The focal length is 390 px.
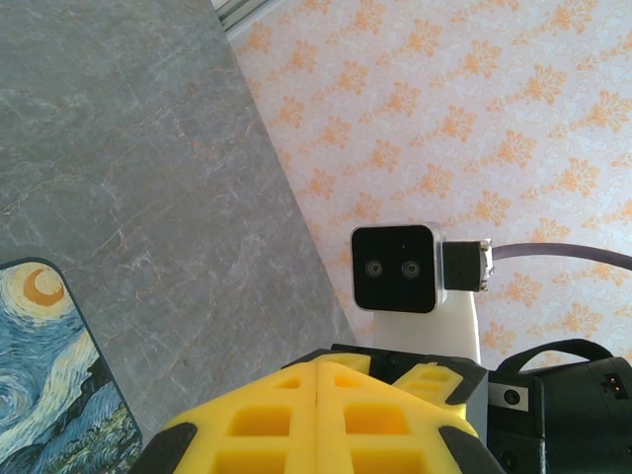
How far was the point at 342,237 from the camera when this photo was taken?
2.342 ft

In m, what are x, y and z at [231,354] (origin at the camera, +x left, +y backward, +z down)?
(0.085, -0.412, 0.123)

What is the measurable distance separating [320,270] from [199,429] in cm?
59.9

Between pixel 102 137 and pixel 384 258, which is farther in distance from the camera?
pixel 102 137

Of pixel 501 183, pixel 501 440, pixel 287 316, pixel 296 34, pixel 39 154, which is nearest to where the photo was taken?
pixel 501 440

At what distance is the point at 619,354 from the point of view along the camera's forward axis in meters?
0.58

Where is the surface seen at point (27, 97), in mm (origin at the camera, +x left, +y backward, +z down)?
(228, -309, -113)

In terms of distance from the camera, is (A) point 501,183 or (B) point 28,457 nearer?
(B) point 28,457

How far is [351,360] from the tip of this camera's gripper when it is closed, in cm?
7.3

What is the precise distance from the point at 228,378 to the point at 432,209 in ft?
1.39

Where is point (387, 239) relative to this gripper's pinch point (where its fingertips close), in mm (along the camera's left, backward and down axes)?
(-35, -93, -34)

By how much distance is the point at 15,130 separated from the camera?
0.29 m

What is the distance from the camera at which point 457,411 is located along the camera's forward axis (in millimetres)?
108

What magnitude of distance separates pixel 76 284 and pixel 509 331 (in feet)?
2.04

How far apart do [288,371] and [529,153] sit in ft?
2.00

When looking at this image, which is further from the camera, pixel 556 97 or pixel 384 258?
pixel 556 97

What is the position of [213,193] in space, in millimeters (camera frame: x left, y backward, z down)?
(120, -478, -55)

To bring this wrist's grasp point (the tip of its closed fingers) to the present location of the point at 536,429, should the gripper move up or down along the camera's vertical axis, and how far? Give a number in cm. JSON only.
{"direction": "down", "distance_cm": 4.1}

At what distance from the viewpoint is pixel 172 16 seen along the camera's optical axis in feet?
1.74

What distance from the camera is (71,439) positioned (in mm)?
190

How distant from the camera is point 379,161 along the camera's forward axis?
0.66m

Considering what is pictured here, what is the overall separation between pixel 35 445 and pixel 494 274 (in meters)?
0.62

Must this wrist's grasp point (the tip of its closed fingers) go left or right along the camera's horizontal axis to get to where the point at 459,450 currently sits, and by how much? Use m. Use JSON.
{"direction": "right", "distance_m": 0.021}

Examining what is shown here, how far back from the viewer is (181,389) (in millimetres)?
343

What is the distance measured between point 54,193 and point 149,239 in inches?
3.51

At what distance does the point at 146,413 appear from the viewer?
30.8cm

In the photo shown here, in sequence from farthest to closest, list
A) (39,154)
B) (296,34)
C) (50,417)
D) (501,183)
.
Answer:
(296,34), (501,183), (39,154), (50,417)
